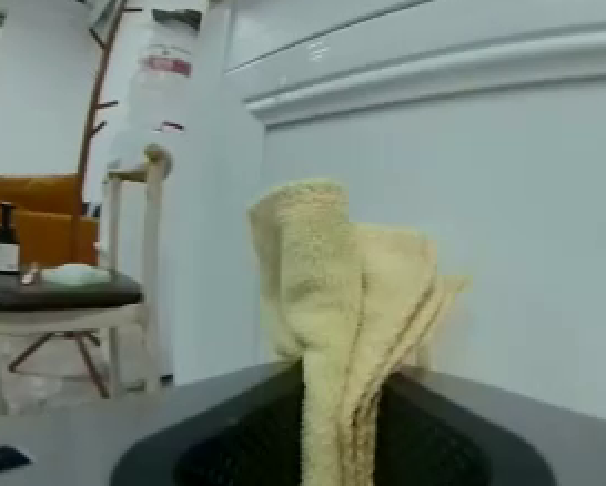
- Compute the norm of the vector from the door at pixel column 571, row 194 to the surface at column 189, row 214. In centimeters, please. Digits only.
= 24.0
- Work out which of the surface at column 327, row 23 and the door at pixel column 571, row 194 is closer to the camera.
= door at pixel column 571, row 194
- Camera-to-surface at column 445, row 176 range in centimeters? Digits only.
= 12.8
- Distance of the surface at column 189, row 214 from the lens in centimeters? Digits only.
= 25.3
